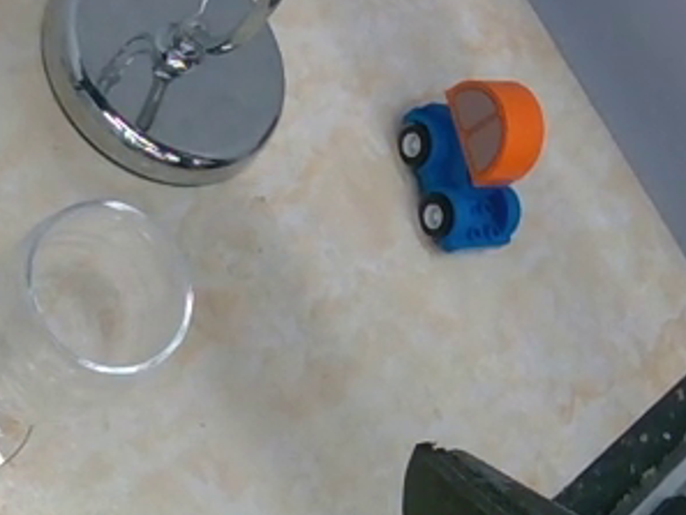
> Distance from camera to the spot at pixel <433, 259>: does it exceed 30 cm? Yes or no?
yes
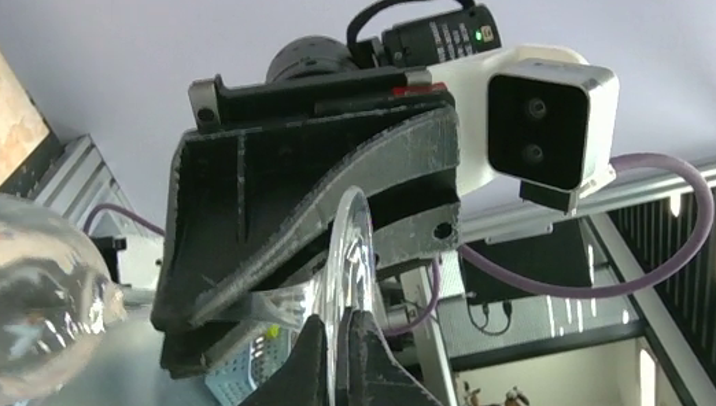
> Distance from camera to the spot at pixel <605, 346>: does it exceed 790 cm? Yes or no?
no
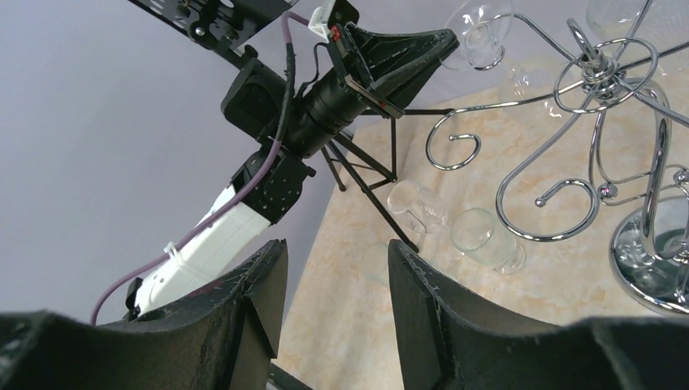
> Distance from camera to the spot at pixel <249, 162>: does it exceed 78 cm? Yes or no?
no
